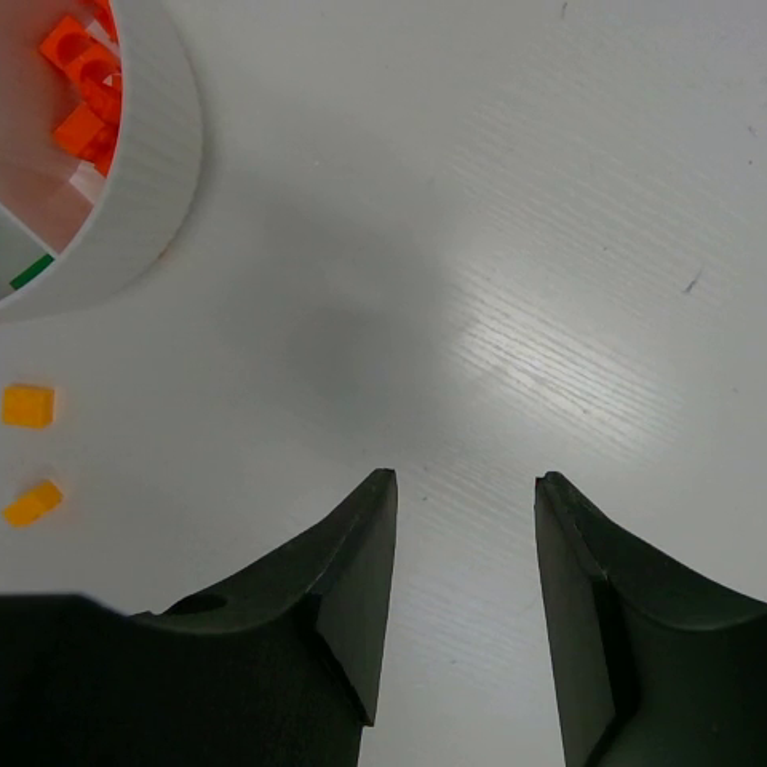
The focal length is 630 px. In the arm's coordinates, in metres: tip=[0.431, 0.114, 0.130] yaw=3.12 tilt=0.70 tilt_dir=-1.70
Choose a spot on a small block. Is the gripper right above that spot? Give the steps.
Small block: pixel (29, 406)
Spot straight below the gripper: (438, 389)
Error right in the picture: about -0.176 m
Error up in the picture: about -0.003 m
Picture right, in the arm's axes = (cos(yaw), sin(yaw)) = (cos(3.12), sin(3.12)) = (-1.000, 0.022)
Picture up, in the arm's axes = (-sin(yaw), cos(yaw)) = (-0.022, -1.000)
Move = error right * picture right + error up * picture up = -0.176 * (-1.000, 0.022) + (-0.003) * (-0.022, -1.000) = (0.176, -0.001) m
Goal = tip + move = (0.431, 0.114) + (0.176, -0.001) = (0.607, 0.113) m
Length of the move = sqrt(0.176^2 + (-0.001)^2) = 0.176 m
Lined up (within 0.02 m)? 0.176 >= 0.02, so no
